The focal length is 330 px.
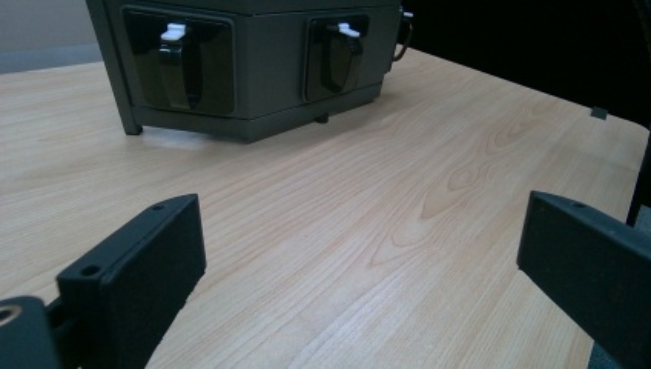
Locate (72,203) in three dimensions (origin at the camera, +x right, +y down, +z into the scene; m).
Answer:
(-0.212, 0.016, 0.277)

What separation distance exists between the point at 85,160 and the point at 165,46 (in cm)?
14.8

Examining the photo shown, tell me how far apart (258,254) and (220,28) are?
0.204 metres

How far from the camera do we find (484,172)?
401 millimetres

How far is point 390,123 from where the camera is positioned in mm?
486

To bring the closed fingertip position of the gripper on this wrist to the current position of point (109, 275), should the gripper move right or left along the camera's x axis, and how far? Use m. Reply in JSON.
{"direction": "left", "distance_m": 0.047}

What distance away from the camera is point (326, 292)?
235 mm

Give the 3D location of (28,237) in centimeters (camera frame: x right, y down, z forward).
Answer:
(-21.9, 3.8, 24.3)

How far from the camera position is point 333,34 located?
1.180 ft

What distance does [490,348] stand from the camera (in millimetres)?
214

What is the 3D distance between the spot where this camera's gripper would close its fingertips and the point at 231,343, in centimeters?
13.7

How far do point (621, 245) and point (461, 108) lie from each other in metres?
0.543

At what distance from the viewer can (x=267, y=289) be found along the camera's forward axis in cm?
23.2

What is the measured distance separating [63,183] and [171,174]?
0.089m

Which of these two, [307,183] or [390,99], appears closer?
[307,183]

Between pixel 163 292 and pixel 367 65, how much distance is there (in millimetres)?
436

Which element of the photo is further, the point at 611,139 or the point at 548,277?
the point at 611,139

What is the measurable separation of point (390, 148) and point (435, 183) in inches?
3.20

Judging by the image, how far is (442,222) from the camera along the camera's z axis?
1.036 ft

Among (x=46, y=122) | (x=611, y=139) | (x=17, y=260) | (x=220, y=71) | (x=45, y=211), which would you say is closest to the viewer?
(x=17, y=260)

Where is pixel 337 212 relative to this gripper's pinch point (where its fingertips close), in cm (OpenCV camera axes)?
(0.1, 1.8, 19.5)

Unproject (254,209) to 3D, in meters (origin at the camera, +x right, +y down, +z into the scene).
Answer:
(-0.064, 0.022, 0.298)

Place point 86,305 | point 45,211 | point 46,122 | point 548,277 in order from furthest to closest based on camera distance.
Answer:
point 46,122
point 45,211
point 548,277
point 86,305

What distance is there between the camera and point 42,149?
335 mm

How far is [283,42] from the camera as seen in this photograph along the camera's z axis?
343 mm

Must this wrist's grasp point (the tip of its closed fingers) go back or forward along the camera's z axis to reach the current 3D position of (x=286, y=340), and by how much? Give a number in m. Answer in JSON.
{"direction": "forward", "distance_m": 0.090}

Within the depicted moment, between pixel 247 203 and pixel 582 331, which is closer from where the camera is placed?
pixel 582 331
